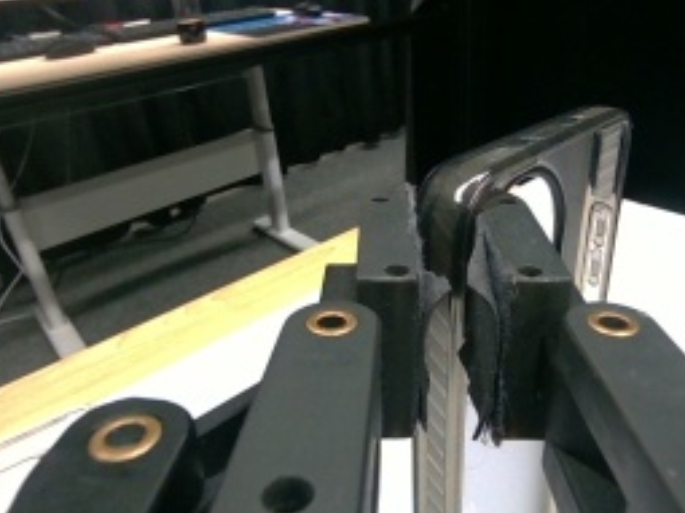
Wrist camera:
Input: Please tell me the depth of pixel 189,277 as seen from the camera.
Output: Somewhere near 188.7 cm.
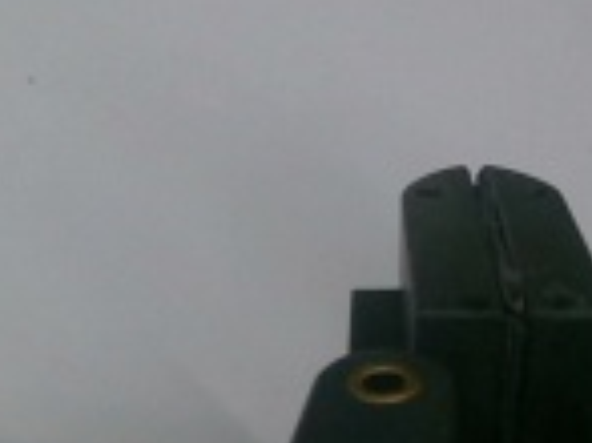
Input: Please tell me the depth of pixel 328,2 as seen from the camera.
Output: Somewhere near 20.9 cm.
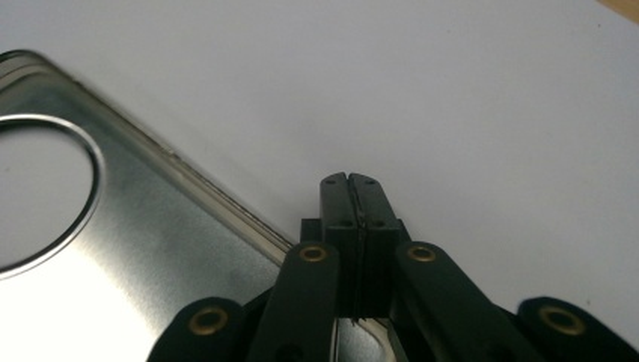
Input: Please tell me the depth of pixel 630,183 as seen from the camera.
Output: Somewhere near 13.3 cm.
